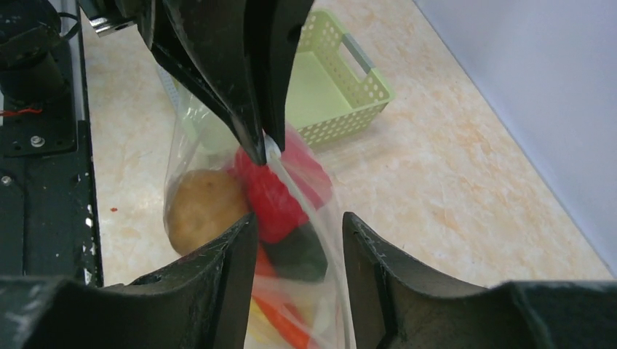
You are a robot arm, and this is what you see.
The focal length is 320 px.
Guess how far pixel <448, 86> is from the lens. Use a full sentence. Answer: Measured from the camera, pixel <448, 86> is 0.642 m away.
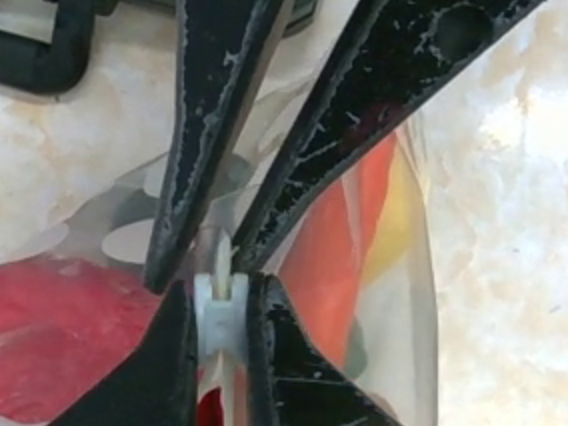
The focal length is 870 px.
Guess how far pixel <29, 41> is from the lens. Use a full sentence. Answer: Measured from the camera, pixel <29, 41> is 0.414 m away.
